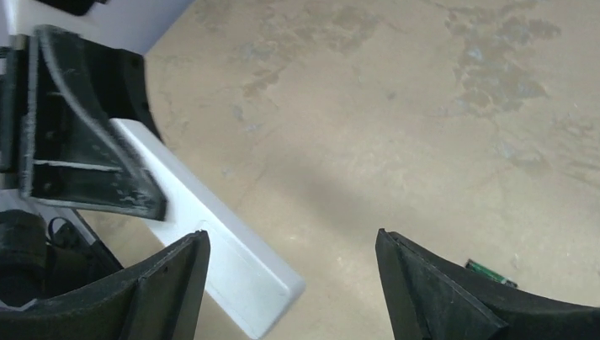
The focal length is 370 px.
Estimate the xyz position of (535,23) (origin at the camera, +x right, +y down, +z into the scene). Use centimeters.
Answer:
(27.4, -17.1, 42.1)

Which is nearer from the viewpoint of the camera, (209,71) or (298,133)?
(298,133)

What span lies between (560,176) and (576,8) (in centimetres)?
21.3

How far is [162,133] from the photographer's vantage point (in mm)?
566

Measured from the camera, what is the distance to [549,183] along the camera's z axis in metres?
0.34

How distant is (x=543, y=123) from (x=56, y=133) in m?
0.42

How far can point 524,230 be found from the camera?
0.33 m

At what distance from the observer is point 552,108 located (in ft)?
1.22

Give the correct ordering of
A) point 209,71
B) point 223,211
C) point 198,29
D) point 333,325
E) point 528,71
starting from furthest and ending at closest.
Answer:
point 198,29 > point 209,71 > point 528,71 > point 333,325 > point 223,211

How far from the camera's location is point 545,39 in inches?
16.08

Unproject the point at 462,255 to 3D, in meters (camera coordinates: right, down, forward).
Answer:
(0.152, 0.080, 0.342)

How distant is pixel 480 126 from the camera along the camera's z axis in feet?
1.28

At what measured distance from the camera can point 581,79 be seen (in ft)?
1.23

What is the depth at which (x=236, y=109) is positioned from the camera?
1.741 feet

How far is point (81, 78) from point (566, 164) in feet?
1.33

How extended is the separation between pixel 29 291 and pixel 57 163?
277 millimetres

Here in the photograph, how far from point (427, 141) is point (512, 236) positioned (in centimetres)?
12.8

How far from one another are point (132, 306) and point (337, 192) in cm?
34.5

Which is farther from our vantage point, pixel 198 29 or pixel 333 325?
pixel 198 29

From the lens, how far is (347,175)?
0.42m

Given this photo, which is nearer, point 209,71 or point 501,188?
point 501,188

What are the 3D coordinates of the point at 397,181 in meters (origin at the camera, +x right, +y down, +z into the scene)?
(0.105, 0.012, 0.396)

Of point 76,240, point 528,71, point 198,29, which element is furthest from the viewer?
point 198,29
